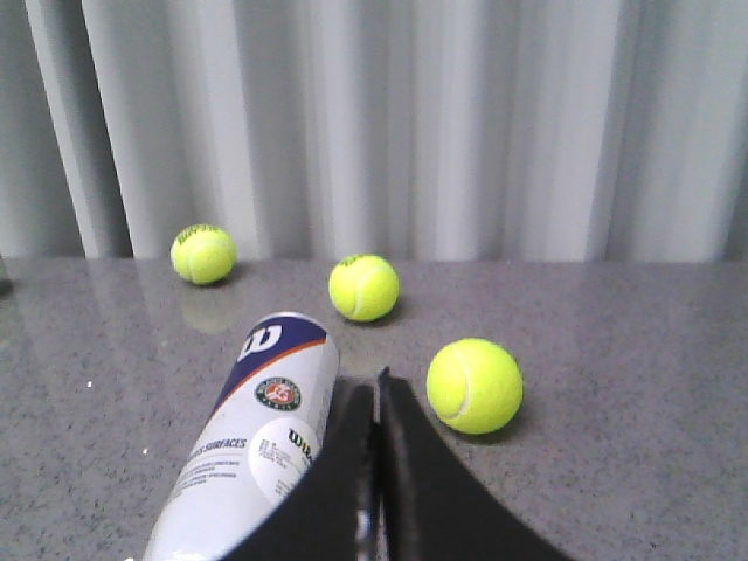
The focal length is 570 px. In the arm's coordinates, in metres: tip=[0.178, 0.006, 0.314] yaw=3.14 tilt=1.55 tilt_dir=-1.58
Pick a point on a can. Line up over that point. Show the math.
Can: pixel (251, 443)
Going straight down, the gripper lands: below the picture
Offset right in the picture ≈ -0.070 m
Offset up in the picture ≈ 0.156 m
Picture right, in the arm's axes = (cos(yaw), sin(yaw)) = (cos(3.14), sin(3.14)) = (-1.000, 0.002)
Picture up, in the arm's axes = (-sin(yaw), cos(yaw)) = (-0.002, -1.000)
Move = offset right × picture right + offset up × picture up = -0.070 × (-1.000, 0.002) + 0.156 × (-0.002, -1.000) = (0.070, -0.156) m
Target = tip + move = (0.178, 0.006) + (0.070, -0.156) = (0.248, -0.150) m
Length of the move = √(0.070² + (-0.156)²) = 0.171 m
Lined up before the move (within 0.02 m)? 0.171 ≥ 0.02, so no
